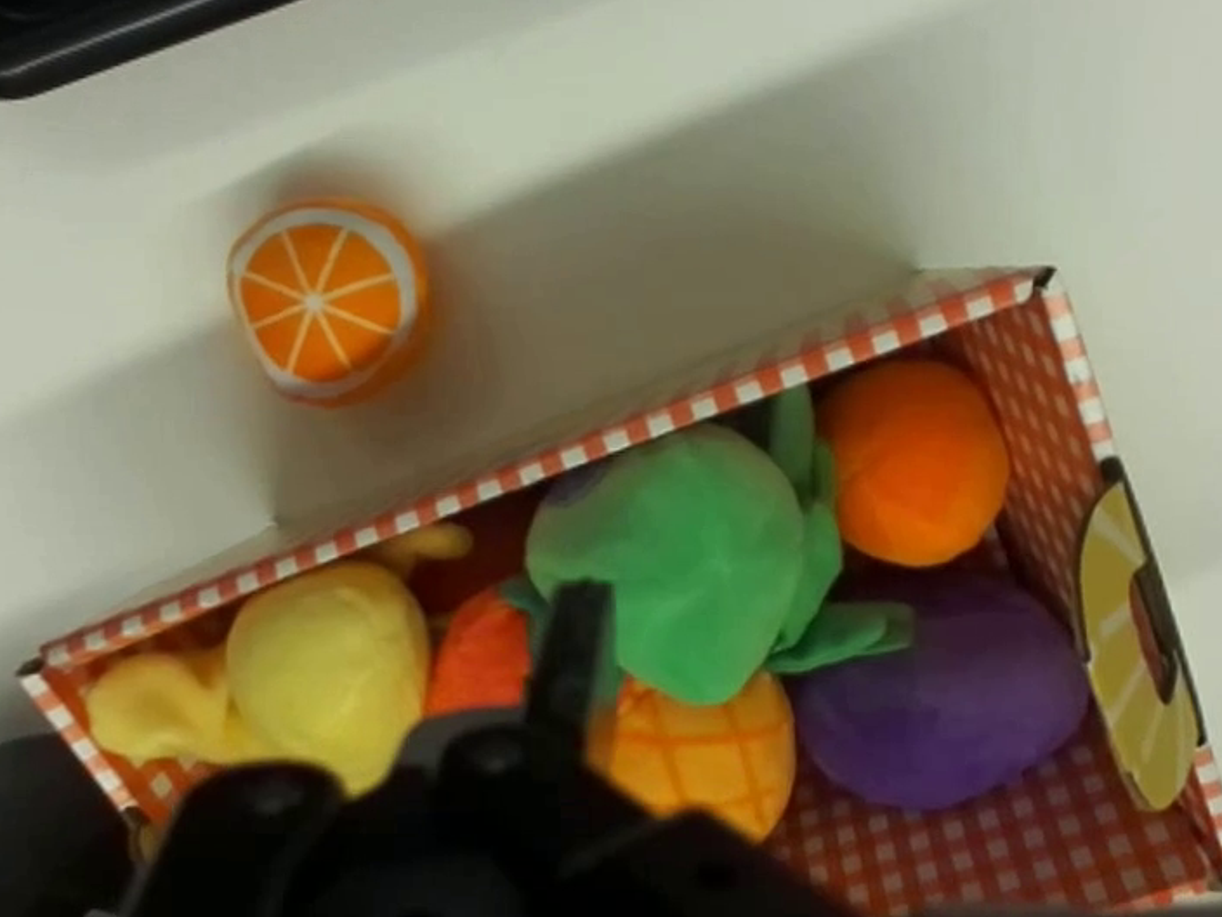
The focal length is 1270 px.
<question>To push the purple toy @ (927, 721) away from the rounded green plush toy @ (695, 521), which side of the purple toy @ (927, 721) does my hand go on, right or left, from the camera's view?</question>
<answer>left</answer>
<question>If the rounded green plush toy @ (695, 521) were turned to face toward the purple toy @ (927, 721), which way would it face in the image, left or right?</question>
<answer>right</answer>
